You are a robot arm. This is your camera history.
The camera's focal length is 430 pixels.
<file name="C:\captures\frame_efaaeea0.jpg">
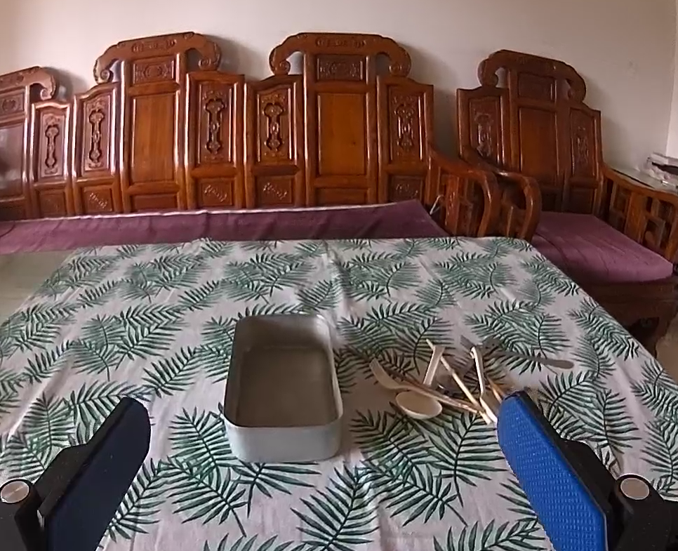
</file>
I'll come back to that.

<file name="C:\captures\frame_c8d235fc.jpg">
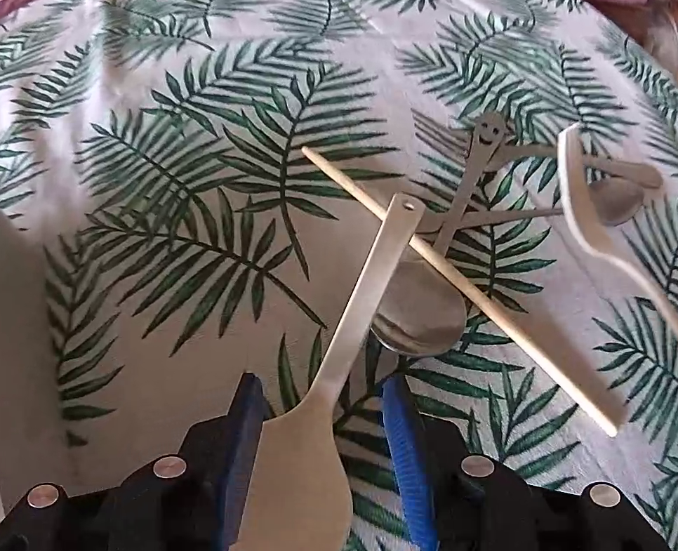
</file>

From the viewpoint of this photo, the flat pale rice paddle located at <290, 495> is 4.8 inches away.
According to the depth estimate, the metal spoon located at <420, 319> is 6.3 inches from the camera.
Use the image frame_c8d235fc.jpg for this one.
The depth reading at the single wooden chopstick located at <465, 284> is 6.8 inches.
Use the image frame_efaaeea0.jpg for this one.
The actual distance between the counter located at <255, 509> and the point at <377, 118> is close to 55.5 inches.
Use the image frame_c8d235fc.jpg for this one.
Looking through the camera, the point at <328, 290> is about 6.9 inches away.
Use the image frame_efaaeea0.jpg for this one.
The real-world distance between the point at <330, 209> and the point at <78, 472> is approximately 56.8 inches.
